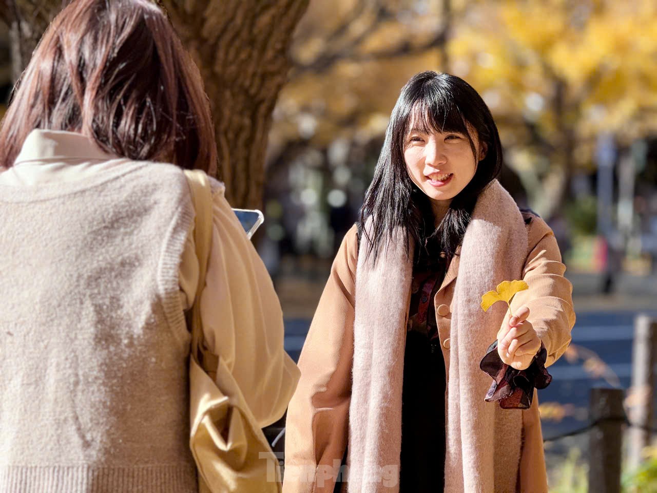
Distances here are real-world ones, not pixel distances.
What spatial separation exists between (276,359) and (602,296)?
56.4ft

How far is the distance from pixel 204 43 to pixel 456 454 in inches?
76.9

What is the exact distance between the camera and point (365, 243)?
2607mm

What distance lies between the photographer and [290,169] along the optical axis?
27.6 meters

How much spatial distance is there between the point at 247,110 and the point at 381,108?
46.0 feet

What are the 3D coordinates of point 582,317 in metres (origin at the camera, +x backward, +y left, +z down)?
(-15.04, -4.46, 1.25)

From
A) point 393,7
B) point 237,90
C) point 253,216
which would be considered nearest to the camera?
point 253,216

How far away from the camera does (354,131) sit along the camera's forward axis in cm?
1952

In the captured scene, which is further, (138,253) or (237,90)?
(237,90)

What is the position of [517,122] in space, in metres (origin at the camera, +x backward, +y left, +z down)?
(-23.31, -5.15, -3.36)

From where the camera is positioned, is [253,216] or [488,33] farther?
[488,33]

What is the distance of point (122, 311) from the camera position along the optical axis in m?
1.69

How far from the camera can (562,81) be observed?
20906 millimetres

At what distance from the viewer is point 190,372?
1746mm

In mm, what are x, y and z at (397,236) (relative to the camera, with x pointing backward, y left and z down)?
(-2539, -203, -30)

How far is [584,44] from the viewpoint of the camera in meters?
18.7

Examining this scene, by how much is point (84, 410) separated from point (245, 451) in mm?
328

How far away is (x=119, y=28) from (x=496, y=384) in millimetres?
1273

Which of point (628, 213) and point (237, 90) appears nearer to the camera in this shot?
point (237, 90)

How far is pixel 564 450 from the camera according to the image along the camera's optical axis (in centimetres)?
683

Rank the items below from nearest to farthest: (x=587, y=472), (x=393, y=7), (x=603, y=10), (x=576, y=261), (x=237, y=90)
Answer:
(x=237, y=90), (x=587, y=472), (x=393, y=7), (x=603, y=10), (x=576, y=261)

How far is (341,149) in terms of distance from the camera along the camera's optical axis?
76.0 feet

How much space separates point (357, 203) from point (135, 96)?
19553 millimetres
